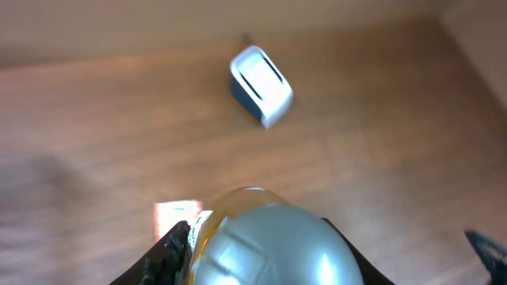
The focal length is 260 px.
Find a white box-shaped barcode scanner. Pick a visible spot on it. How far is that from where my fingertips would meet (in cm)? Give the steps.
Where the fingertips would meet: at (251, 233), depth ≈ 9.5 cm
White box-shaped barcode scanner: at (261, 89), depth ≈ 48.5 cm
Ahead = object depth − fingertip depth = 48.5 − 9.5 = 39.0 cm
Right of the fingertips ≈ 1.6 cm
Down from the fingertips ≈ -13.4 cm
Total distance = √(ahead² + right² + down²) = √(39.0² + 1.6² + (-13.4)²) = 41.3 cm
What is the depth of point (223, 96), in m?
0.545
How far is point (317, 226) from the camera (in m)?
0.083
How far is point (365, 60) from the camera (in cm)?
66.8
